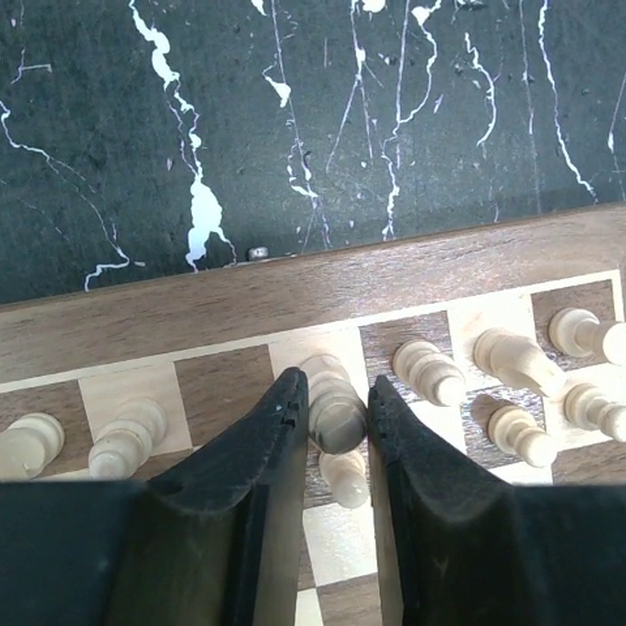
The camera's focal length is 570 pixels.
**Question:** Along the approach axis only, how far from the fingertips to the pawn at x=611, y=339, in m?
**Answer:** 0.021

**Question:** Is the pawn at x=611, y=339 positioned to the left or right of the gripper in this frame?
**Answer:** right

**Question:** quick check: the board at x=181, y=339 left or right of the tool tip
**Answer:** left

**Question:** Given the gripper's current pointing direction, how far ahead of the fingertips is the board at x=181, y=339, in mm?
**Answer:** 29

